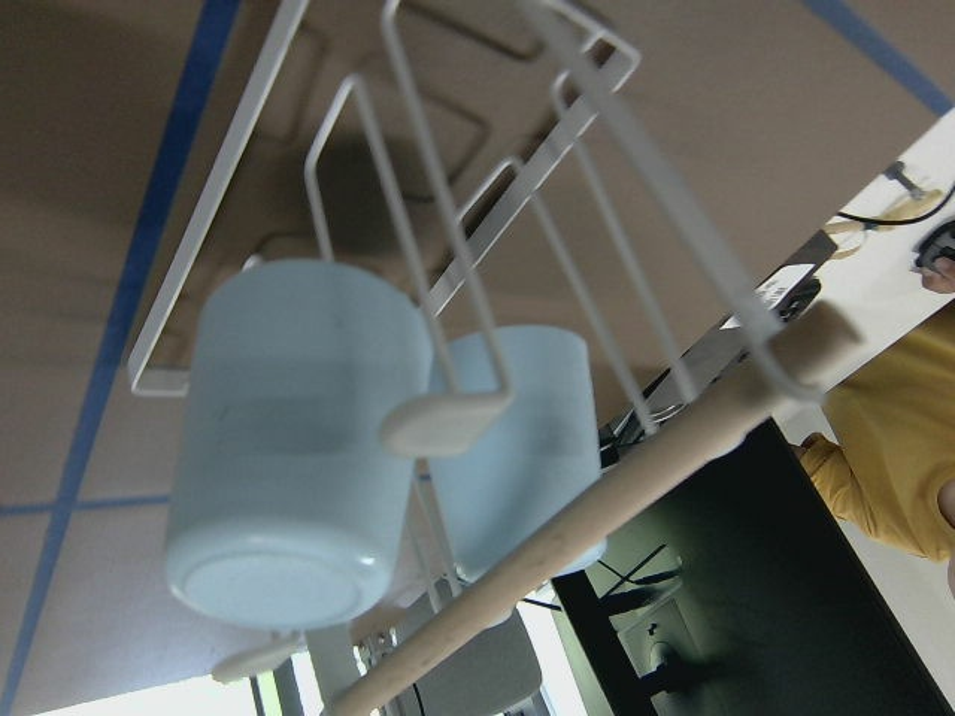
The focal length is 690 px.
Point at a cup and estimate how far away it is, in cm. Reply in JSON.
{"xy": [290, 492], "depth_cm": 15.8}
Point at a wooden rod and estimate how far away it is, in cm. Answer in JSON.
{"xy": [740, 402], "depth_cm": 15.1}
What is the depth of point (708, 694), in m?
0.67
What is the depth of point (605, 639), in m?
0.71
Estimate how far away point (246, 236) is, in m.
0.28
